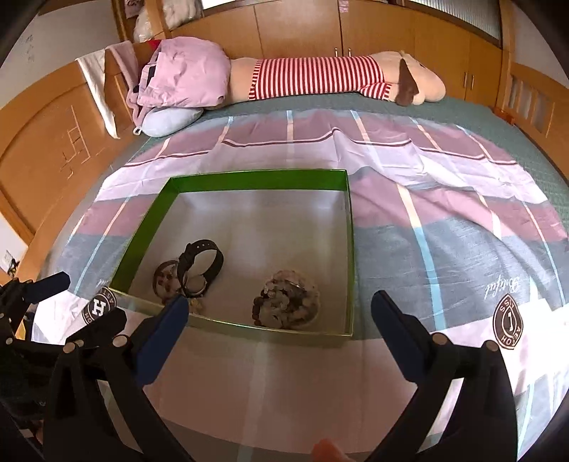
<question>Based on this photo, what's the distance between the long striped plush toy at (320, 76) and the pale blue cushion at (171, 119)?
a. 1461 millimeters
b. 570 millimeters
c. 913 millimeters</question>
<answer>b</answer>
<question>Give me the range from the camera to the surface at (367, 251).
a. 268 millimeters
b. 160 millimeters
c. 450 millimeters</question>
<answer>a</answer>
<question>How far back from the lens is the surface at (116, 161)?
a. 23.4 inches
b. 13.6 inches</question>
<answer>a</answer>
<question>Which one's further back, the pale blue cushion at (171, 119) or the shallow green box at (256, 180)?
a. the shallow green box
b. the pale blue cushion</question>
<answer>b</answer>
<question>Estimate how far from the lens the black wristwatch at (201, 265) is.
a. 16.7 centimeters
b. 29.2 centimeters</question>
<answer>b</answer>
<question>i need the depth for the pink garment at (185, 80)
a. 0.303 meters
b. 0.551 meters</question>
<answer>b</answer>
